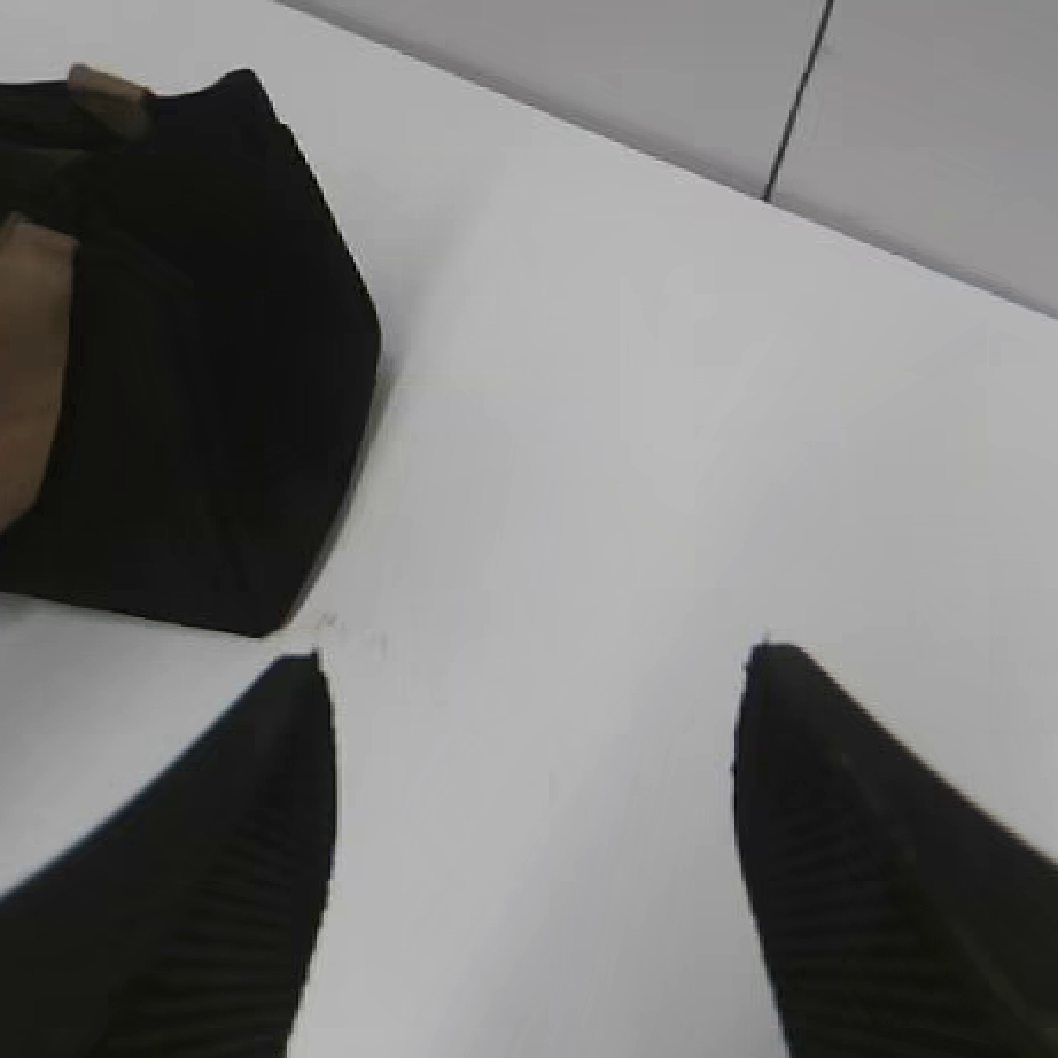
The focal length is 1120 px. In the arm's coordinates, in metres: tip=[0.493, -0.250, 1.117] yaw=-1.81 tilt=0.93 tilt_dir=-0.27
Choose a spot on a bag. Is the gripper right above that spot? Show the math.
Bag: at (111, 345)
Spot straight below the gripper: (494, 1017)
Error right in the picture ≈ -0.126 m
Error up in the picture ≈ 0.187 m
Picture right, in the arm's axes = (cos(yaw), sin(yaw)) = (cos(-1.81), sin(-1.81)) = (-0.237, -0.972)
Picture up, in the arm's axes = (-sin(yaw), cos(yaw)) = (0.972, -0.237)
Move = error right × picture right + error up × picture up = -0.126 × (-0.237, -0.972) + 0.187 × (0.972, -0.237) = (0.212, 0.078) m
New position = tip + move = (0.493, -0.250) + (0.212, 0.078) = (0.705, -0.172) m
Distance to move = √(0.212² + 0.078²) = 0.226 m
Lined up (within 0.02 m)? 0.226 ≥ 0.02, so no
